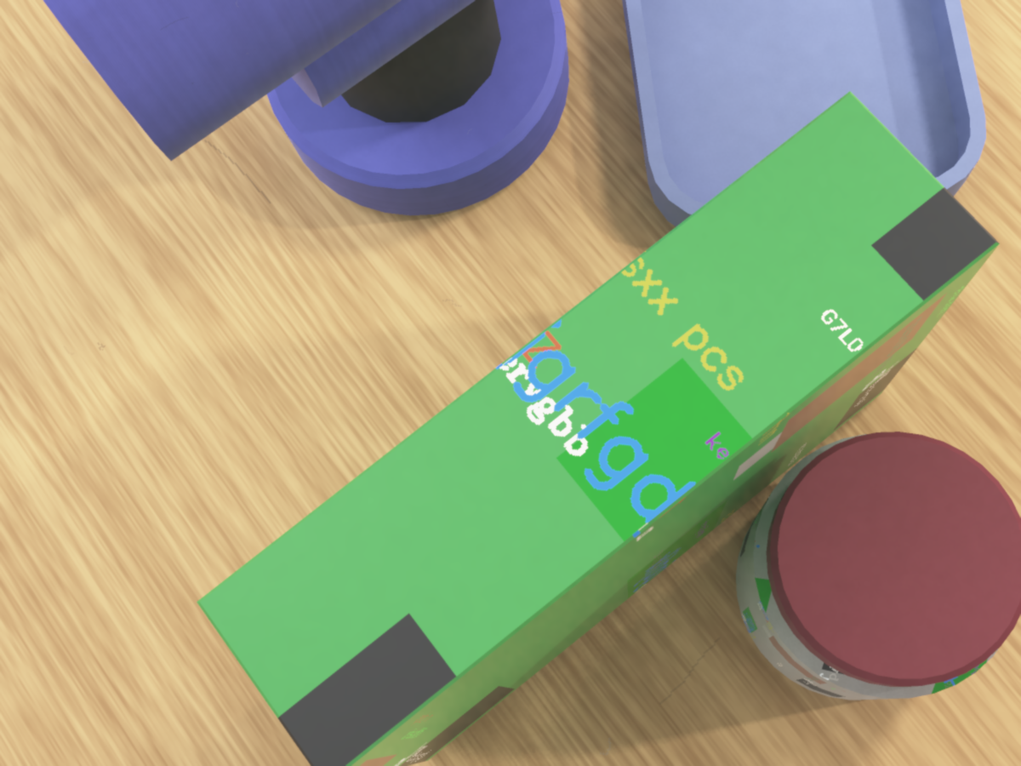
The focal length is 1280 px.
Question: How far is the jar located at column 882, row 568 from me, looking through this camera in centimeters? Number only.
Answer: 37.2

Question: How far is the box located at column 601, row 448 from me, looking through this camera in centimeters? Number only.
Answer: 32.0

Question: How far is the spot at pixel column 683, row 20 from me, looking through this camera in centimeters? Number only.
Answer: 52.2

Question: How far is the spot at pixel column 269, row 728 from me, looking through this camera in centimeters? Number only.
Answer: 47.1

